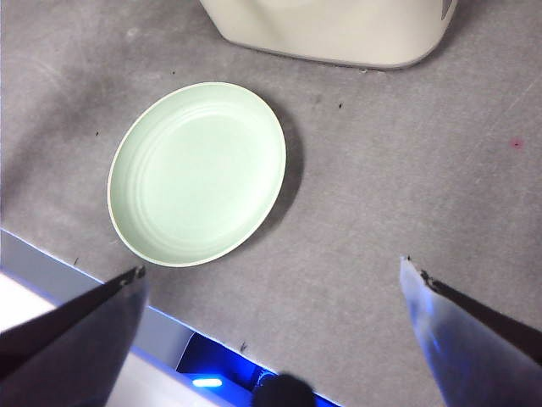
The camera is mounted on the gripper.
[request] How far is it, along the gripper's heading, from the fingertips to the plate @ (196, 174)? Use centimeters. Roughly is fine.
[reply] 27cm.
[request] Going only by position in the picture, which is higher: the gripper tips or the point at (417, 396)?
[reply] The gripper tips.
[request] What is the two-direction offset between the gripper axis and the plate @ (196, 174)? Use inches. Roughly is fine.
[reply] Left: 3in and down: 2in.
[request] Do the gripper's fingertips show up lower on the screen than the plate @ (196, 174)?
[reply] Yes.
